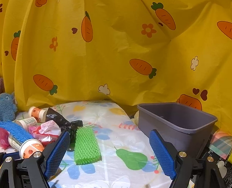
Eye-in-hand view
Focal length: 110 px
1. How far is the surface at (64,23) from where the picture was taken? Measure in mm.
409 millimetres
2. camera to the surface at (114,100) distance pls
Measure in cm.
58.8 centimetres
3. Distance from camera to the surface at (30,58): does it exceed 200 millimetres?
Yes
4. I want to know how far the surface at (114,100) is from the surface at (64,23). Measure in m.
0.471 metres
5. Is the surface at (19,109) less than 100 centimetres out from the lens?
Yes
